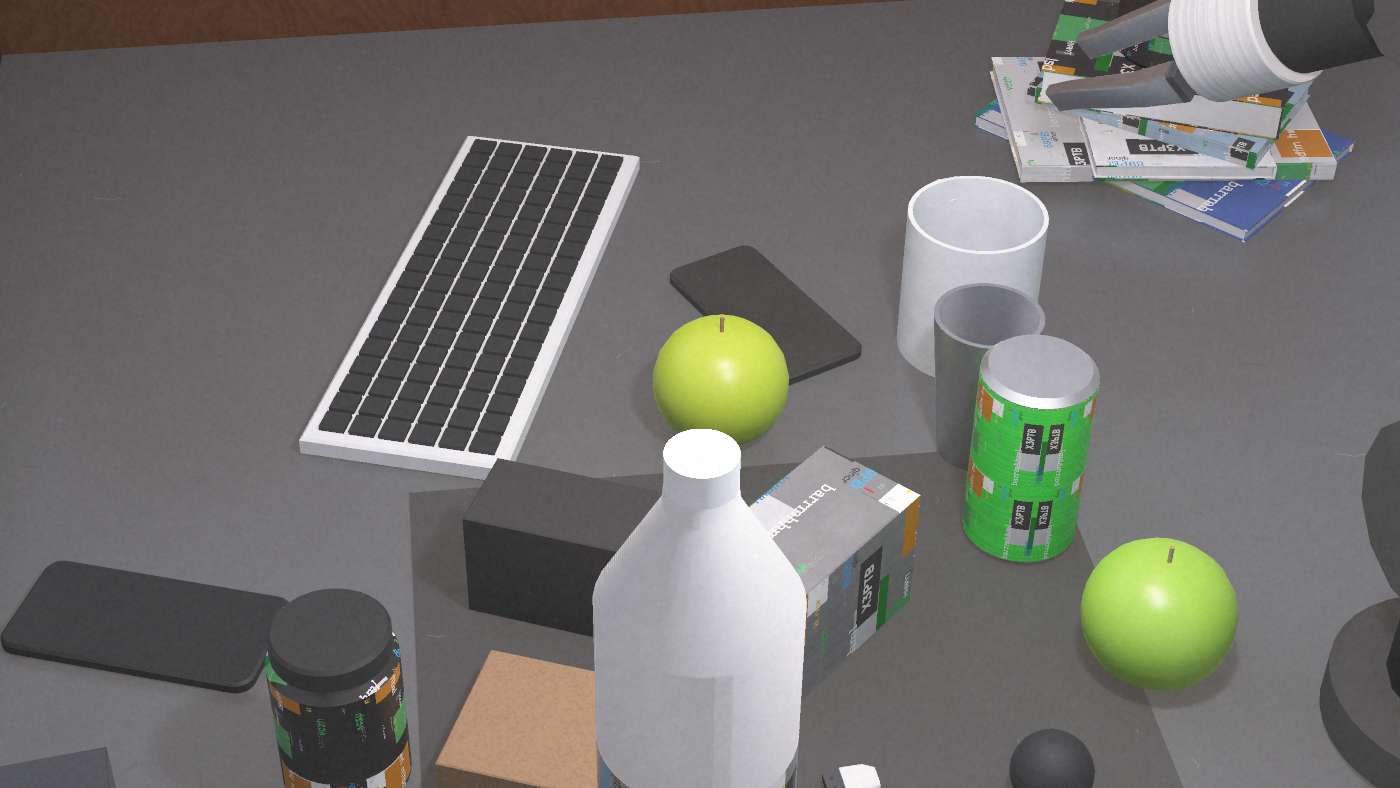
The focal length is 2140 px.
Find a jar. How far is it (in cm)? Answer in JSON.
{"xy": [337, 693], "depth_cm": 102.9}
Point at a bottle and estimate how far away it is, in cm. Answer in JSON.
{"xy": [698, 637], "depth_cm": 84.1}
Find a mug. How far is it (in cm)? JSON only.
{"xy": [967, 226], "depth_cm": 139.8}
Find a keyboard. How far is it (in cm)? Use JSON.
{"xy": [475, 311], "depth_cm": 139.7}
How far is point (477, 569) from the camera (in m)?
1.180
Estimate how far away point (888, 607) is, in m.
1.192
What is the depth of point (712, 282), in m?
1.440
